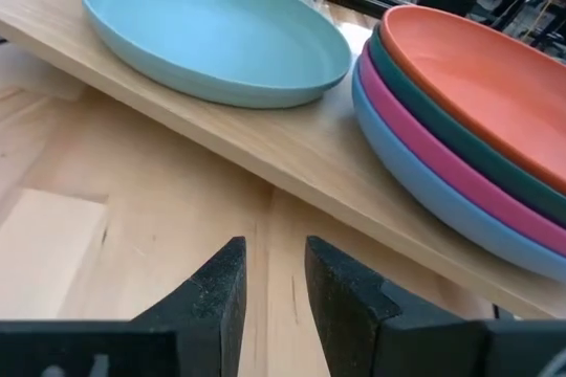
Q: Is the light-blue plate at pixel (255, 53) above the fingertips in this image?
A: yes
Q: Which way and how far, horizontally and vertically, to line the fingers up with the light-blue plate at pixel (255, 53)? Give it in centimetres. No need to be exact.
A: left: 1cm / up: 6cm
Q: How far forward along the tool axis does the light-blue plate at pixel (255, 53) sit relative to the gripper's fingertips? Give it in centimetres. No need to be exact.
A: 17cm
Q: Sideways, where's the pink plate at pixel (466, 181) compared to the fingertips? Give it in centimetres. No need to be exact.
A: right: 8cm
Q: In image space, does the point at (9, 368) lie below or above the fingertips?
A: below
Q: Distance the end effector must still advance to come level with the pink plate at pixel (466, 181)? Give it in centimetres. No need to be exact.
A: 3cm
